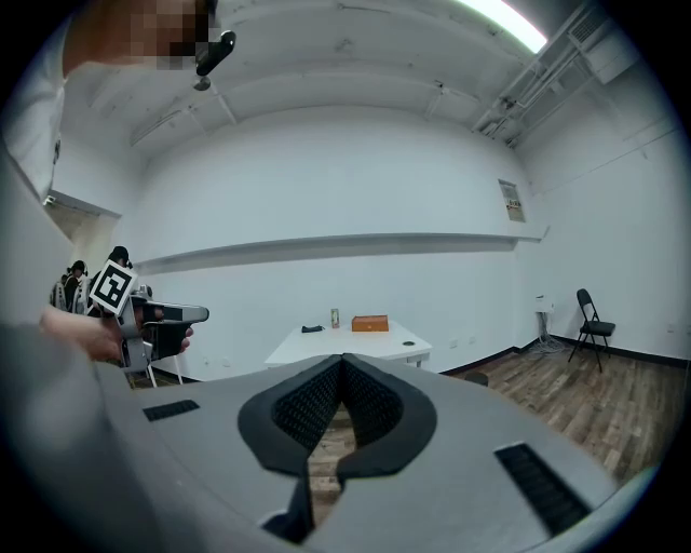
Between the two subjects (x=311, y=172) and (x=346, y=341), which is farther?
(x=311, y=172)

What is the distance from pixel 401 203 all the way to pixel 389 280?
2.261 ft

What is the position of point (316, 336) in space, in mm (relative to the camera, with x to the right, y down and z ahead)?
(-191, 413, 1028)

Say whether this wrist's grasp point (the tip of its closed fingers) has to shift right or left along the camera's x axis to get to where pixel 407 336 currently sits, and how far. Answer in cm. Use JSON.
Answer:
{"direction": "right", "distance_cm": 36.9}

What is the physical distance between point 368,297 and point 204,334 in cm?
169.4

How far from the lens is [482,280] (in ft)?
4.913

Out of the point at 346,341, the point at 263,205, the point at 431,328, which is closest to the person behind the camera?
the point at 346,341

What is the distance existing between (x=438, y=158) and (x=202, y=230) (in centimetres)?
248.9

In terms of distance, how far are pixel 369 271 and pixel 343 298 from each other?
329 mm

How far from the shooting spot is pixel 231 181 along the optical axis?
49.56 inches

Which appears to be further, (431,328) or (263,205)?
(431,328)

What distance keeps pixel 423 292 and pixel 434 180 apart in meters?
1.099

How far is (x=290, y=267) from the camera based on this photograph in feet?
4.557

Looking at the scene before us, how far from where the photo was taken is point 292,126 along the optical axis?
132.1 centimetres

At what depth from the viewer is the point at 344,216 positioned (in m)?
1.291

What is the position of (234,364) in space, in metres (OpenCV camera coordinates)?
(-1.097, 0.898, 1.309)

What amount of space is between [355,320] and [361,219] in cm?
79.1

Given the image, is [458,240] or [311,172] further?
[458,240]

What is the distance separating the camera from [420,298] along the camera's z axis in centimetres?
144.4

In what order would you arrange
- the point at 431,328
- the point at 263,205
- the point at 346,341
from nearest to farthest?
1. the point at 346,341
2. the point at 263,205
3. the point at 431,328

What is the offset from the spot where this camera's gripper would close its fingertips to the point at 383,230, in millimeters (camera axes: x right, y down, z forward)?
(320, -410, 1194)

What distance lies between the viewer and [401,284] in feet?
4.723

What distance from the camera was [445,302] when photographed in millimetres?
1457

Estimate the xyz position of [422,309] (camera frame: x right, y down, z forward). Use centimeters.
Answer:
(72.6, 33.7, 143.9)

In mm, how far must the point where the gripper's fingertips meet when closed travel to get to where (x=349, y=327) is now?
1124

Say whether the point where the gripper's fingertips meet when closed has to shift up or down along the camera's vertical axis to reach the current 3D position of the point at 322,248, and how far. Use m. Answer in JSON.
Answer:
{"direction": "up", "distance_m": 0.272}

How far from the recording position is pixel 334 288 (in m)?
1.401
